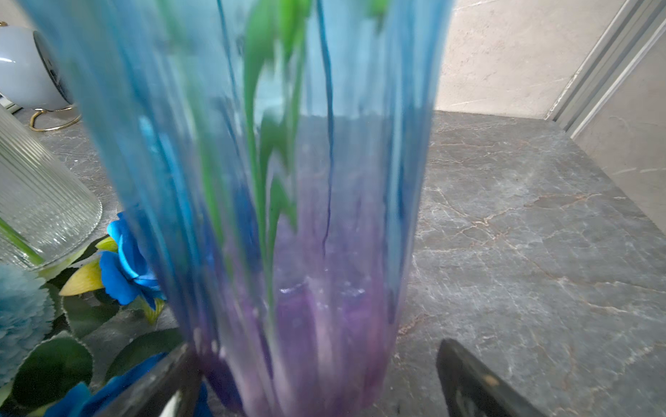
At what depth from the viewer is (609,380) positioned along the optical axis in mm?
156

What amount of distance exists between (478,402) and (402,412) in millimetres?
82

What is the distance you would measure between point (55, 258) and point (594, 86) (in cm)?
64.9

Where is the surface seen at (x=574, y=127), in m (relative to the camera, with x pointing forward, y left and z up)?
(0.390, -0.374, 0.117)

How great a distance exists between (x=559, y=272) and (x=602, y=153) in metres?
0.274

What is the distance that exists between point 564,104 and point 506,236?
31.1 centimetres

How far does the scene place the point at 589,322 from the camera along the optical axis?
0.180 metres

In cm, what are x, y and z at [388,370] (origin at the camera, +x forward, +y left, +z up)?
(15.0, -3.4, -9.4)

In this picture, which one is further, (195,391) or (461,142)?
(461,142)

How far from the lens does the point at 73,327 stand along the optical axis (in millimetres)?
129

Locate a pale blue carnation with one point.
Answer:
(13,315)

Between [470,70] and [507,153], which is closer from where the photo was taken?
[507,153]

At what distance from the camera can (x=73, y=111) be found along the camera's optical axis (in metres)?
0.341

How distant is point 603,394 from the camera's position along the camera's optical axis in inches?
5.94

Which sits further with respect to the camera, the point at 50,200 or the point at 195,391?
the point at 50,200

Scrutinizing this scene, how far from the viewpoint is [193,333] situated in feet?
0.294

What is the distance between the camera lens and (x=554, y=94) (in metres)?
0.392

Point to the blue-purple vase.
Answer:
[289, 218]

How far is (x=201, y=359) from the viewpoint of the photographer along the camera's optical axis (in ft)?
0.276
